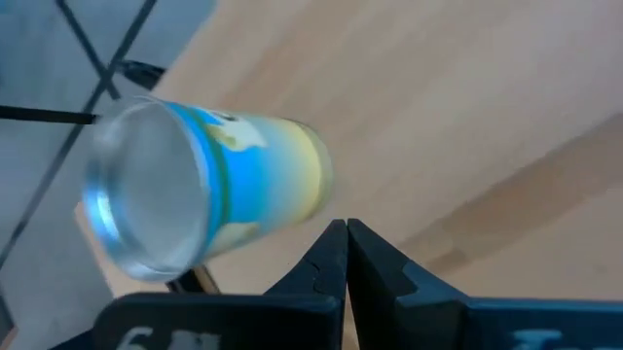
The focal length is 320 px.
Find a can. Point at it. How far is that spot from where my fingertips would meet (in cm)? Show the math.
Where the fingertips would meet: pixel (343, 233), depth ~ 11.0 cm
Can: pixel (206, 176), depth ~ 11.4 cm
Ahead = object depth - fingertip depth = 11.4 - 11.0 = 0.4 cm
Right of the fingertips ~ -4.9 cm
Down from the fingertips ~ -2.0 cm
Straight-line distance = sqrt(ahead**2 + right**2 + down**2) = sqrt(0.4**2 + (-4.9)**2 + (-2.0)**2) = 5.3 cm
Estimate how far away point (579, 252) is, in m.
0.173
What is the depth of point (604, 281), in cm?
16.9
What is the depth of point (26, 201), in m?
2.311
